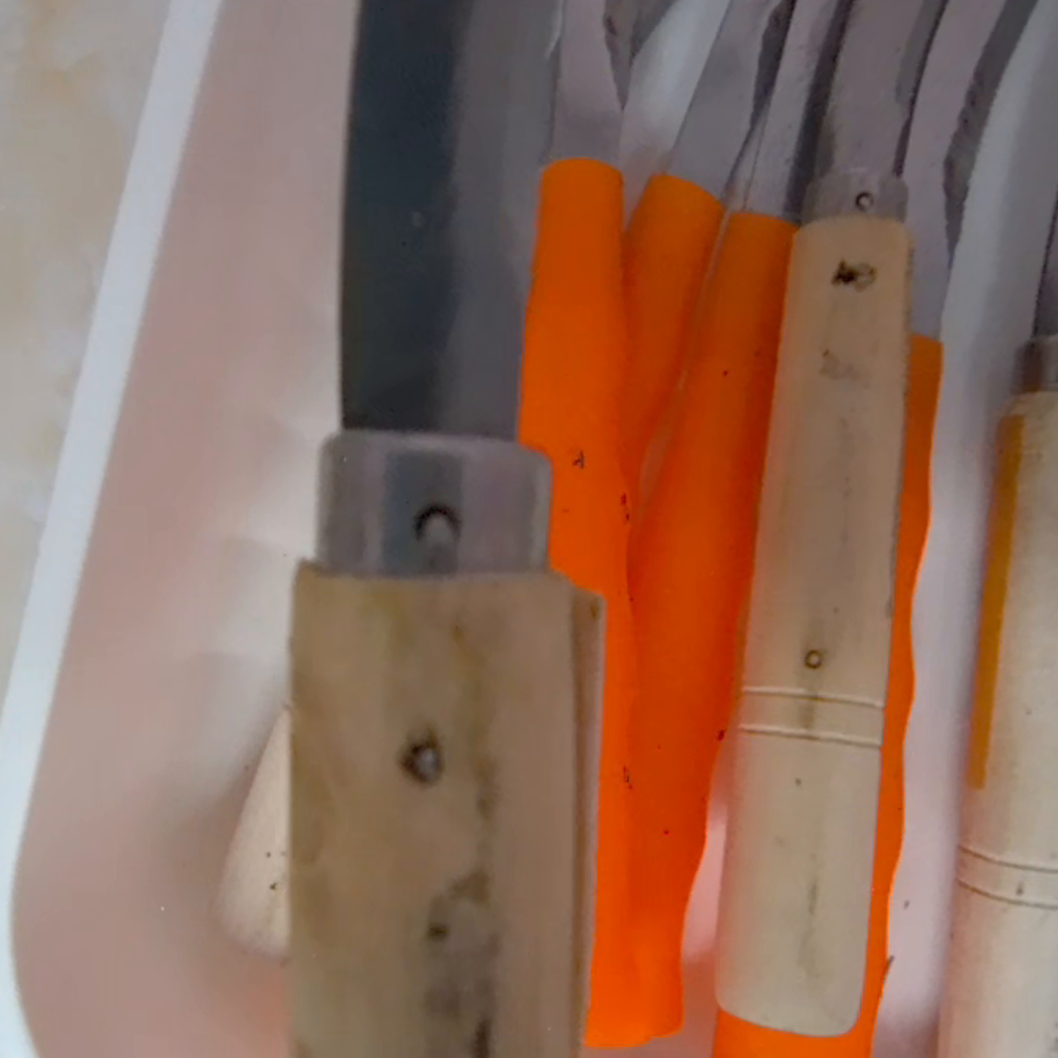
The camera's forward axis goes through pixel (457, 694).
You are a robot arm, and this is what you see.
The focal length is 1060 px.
- The camera defines the axes x right, y down, z forward. What's the position of the pale wooden handle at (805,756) relative to it in cm?
= [5.9, 1.4, 17.3]
